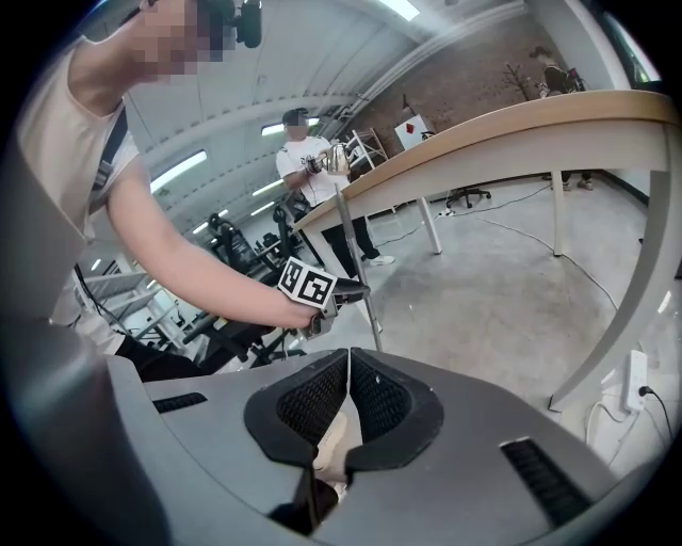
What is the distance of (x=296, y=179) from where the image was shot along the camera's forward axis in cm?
100.8

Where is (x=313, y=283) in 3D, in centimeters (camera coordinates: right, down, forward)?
(-5.0, 2.3, 26.0)

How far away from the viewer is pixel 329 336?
3.207 feet

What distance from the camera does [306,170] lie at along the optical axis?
98.7 cm

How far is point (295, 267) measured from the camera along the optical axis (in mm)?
263

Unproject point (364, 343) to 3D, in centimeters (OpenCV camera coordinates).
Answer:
(10.9, 39.6, 80.0)

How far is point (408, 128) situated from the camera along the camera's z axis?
72.58 inches

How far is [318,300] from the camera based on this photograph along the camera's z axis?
0.268m

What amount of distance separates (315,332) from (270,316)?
9.9 cm

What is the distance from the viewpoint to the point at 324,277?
0.878 ft

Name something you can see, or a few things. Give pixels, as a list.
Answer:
- handle (351,251)

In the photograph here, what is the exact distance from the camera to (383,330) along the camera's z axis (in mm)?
842
